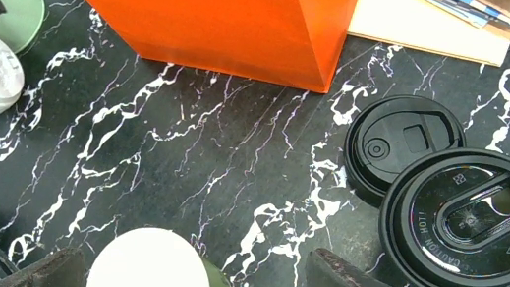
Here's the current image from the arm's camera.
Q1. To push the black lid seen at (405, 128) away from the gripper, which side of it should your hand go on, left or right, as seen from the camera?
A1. left

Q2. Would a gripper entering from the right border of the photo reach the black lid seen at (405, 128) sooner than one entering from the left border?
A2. yes

